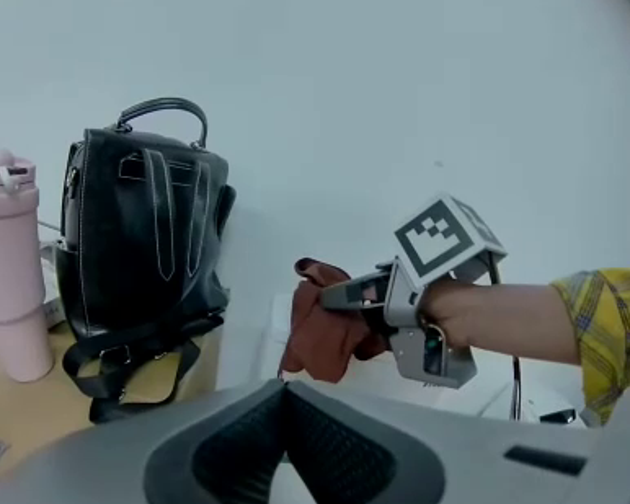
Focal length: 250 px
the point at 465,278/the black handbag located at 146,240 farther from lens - The black handbag located at 146,240
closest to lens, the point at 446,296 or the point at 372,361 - The point at 446,296
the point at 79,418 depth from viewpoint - 16.2cm
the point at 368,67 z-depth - 45.7cm
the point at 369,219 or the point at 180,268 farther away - The point at 369,219
